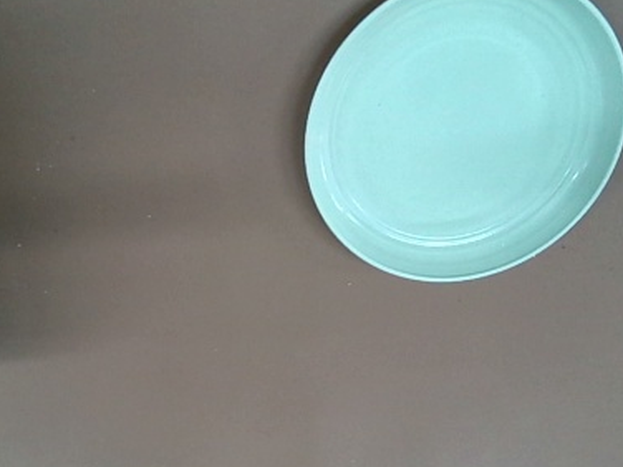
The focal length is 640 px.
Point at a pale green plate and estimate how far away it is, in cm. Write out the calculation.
Position in the image: (468, 116)
Edges: (346, 245), (588, 2)
Span in pixels = √((588 − 346)² + (245 − 2)²) = 343 px
Actual span ≈ 19.7 cm
Depth = focal length × actual span ÷ span in pixels = 640 × 19.7 ÷ 343 = 36.8 cm
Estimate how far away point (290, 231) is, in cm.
44.7
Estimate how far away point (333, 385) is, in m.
0.519
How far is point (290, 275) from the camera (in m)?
0.466
